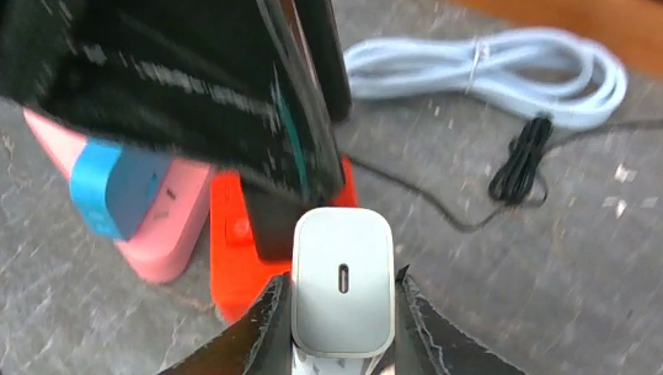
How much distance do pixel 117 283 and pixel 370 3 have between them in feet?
0.887

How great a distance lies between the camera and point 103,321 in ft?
0.939

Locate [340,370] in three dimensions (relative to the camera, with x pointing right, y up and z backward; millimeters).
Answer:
(2, -51, -144)

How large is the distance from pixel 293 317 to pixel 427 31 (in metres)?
0.306

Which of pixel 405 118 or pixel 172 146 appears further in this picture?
pixel 405 118

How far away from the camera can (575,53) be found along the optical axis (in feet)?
1.036

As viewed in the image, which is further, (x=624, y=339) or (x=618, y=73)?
(x=618, y=73)

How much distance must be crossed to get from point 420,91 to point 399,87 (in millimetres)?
17

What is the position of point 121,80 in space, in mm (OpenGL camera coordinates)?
(-49, 25, -127)

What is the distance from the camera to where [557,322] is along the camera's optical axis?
26.2 centimetres

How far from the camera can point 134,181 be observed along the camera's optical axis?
0.836 ft

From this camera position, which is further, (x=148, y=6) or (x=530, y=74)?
(x=530, y=74)

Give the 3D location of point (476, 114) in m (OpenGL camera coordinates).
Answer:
(0.094, 0.046, -0.342)

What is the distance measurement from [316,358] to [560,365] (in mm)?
170

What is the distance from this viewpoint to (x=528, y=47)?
322mm

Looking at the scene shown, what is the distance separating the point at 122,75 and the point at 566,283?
0.239 metres

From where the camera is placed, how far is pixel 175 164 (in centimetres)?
30.0

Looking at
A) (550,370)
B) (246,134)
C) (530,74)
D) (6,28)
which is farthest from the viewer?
(530,74)

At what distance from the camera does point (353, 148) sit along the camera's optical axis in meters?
0.337

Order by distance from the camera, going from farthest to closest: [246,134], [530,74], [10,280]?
[530,74]
[10,280]
[246,134]

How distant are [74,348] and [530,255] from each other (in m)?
0.249

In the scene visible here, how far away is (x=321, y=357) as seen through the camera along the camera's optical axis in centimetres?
13.2

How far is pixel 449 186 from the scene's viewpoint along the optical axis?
0.314 metres
